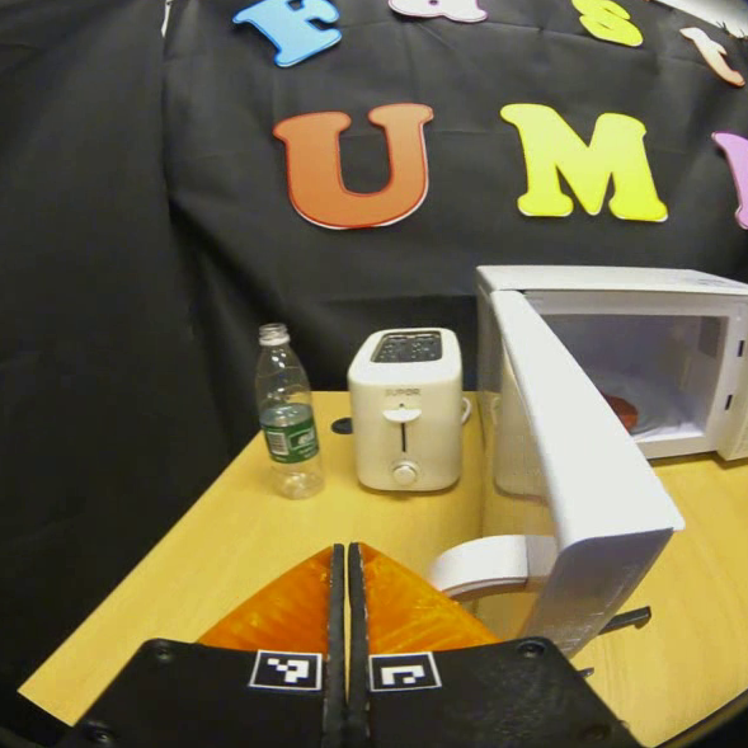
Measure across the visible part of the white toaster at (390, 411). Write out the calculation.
True size ~ 11.3 cm
Endpoints: (351, 415), (463, 406)
Size in the image = sqrt((463 - 351)**2 + (415 - 406)**2) = 112 px
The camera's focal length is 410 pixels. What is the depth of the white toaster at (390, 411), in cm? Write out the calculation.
Distance from the camera = focal length * true size / size in the image = 410 * 11.3 / 112 = 41.4 cm
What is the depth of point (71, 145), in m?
0.449
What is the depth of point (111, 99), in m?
0.477
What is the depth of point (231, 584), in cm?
30.8
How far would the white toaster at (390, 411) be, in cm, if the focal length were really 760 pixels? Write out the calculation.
Distance from the camera = focal length * true size / size in the image = 760 * 11.3 / 112 = 76.7 cm
